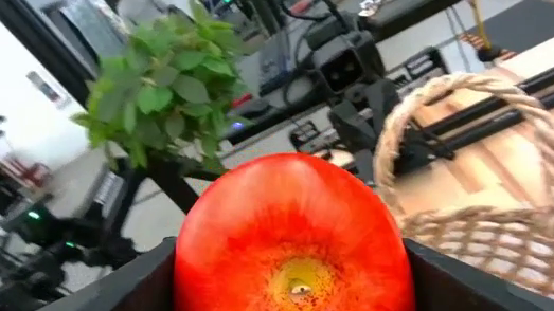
How far does the hand need to go straight ahead to be even with the basket near x=534, y=247? Roughly is fine. -> around 16 centimeters
What lateral offset do the fingertips have to make up to be aligned with the basket near x=534, y=247? Roughly is fine. -> right: 22 centimeters
